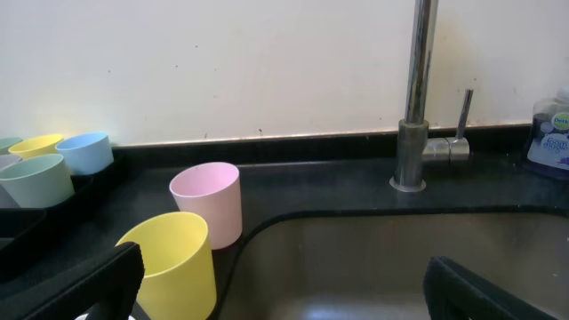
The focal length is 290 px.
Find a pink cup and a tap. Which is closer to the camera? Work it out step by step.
Pink cup: at (207, 200), depth: about 29.2 cm
Tap: at (413, 98), depth: about 35.7 cm
Comparison: 29.2 < 35.7
Closer to the camera: pink cup
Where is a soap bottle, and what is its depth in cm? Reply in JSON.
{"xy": [549, 133], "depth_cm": 38.3}
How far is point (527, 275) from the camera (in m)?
0.337
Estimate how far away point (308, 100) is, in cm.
46.6
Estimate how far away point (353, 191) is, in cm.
40.6
